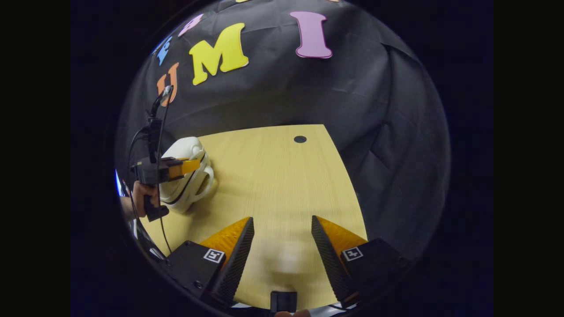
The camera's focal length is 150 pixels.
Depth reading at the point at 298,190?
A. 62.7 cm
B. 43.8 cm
B
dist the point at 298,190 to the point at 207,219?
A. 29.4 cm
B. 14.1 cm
A
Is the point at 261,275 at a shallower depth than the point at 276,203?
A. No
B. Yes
B
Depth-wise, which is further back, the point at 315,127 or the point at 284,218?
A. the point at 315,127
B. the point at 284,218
A
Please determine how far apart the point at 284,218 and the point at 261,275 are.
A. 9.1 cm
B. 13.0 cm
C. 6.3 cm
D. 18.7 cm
D
